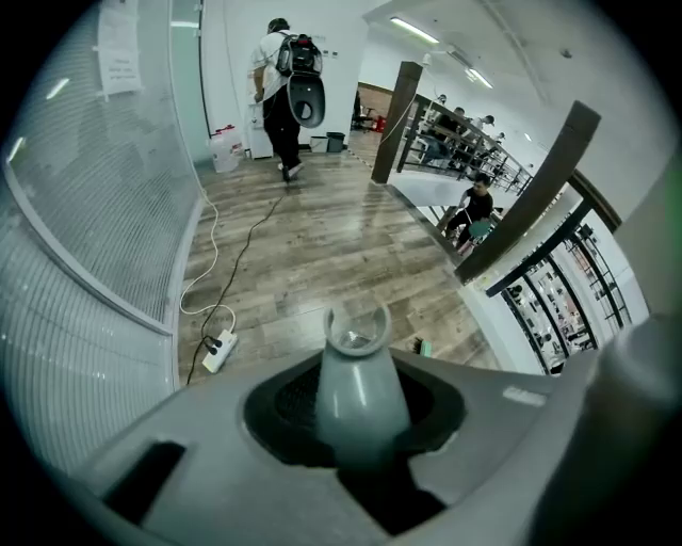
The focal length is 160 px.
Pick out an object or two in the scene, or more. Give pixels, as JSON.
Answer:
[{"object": "grey dustpan handle", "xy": [358, 390]}, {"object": "backpack", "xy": [299, 55]}]

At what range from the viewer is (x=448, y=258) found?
1225 mm

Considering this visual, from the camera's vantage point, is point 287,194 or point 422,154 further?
point 422,154

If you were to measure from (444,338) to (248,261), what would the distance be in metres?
1.31

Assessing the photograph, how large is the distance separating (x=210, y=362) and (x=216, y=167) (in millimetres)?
2321

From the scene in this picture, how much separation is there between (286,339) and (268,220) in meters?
0.93

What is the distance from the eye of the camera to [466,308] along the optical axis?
96.4 cm

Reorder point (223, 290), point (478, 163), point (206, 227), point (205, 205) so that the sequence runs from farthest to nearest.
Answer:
point (478, 163)
point (205, 205)
point (206, 227)
point (223, 290)

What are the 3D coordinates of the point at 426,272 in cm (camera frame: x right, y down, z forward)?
(59.2, 1.5, 109.9)

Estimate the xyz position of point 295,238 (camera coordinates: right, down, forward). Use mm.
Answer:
(-356, -231, 1111)

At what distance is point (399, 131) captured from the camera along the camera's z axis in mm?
1318

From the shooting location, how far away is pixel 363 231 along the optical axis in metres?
1.25

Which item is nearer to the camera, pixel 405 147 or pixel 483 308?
pixel 483 308

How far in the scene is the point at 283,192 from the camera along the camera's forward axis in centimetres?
144.4

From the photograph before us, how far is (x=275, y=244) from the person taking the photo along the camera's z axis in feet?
3.46

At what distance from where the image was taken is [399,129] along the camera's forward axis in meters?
1.30

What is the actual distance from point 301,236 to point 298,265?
25.9 centimetres

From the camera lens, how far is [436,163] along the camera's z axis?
2809mm
